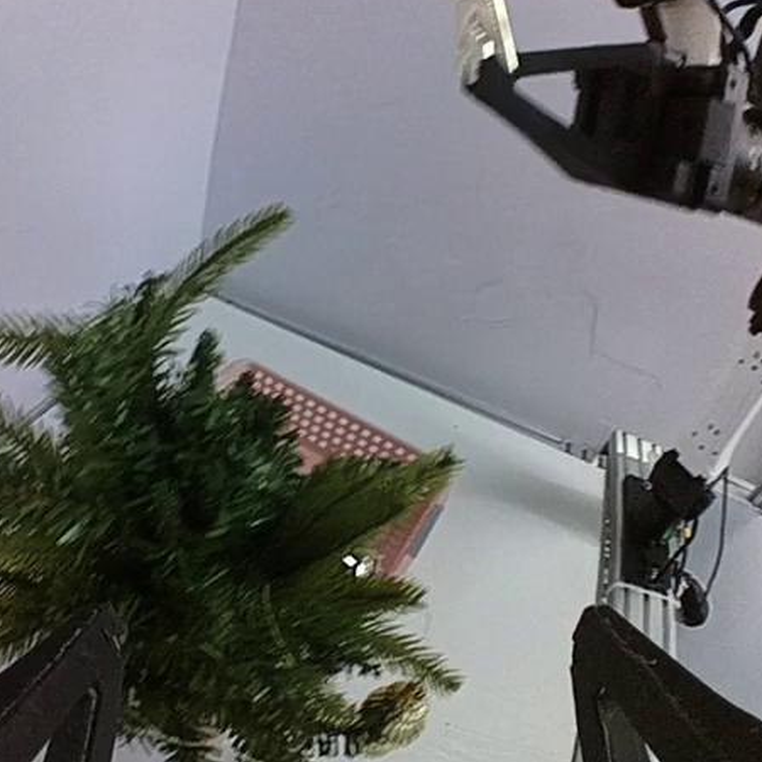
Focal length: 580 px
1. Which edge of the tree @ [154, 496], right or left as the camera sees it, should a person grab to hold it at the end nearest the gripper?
Right.
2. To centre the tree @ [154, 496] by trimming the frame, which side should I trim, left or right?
Right.
